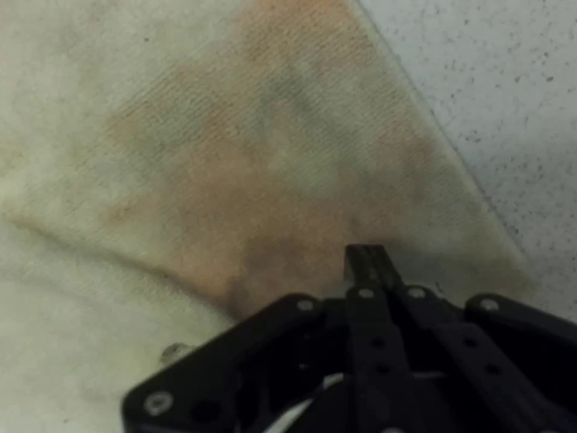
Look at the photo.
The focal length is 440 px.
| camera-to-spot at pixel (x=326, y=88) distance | 16.7cm. |
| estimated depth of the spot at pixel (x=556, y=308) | 20.7cm. |
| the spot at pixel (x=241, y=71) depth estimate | 16.2cm. |
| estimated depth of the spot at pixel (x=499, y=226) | 19.0cm. |
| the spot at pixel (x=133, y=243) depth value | 17.8cm. |
